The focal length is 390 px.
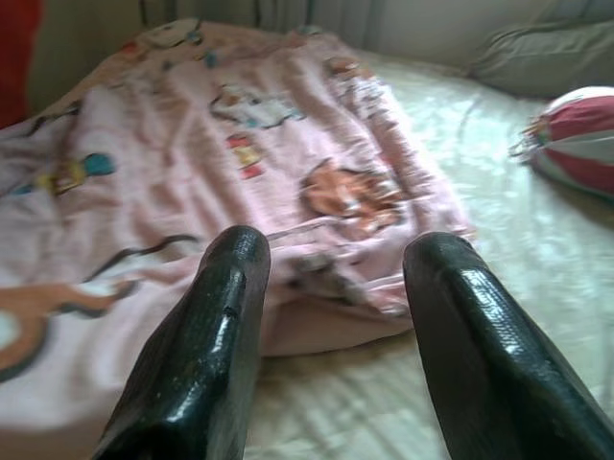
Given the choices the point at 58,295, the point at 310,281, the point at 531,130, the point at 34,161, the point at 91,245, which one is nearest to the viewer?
the point at 58,295

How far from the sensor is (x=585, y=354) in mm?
495

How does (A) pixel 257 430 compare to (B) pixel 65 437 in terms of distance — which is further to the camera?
(A) pixel 257 430

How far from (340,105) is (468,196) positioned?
350 mm

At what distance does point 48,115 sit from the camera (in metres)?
0.714

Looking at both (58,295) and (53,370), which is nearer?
(53,370)

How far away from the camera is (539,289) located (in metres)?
0.574

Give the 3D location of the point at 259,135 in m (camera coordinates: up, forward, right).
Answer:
(0.180, 0.744, -0.093)

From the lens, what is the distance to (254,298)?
8.1 centimetres

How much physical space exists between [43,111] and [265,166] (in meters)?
0.465

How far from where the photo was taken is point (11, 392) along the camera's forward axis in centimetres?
26.7

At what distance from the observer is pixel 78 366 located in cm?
29.3

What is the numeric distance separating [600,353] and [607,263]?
0.229m

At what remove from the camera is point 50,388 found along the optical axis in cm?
27.6

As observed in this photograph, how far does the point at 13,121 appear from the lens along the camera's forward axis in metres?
0.657

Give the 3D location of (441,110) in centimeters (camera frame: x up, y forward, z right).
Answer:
(32.1, 104.1, 36.2)

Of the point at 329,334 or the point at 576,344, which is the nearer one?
the point at 329,334

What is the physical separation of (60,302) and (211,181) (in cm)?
31.2

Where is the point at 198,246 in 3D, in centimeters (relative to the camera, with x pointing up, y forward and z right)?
(-2.2, 48.7, -13.9)

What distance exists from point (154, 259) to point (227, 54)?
2.368ft

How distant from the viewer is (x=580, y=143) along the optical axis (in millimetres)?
761

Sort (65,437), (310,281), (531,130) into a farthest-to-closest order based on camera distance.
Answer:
(531,130), (310,281), (65,437)

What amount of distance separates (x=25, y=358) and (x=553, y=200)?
0.882 m
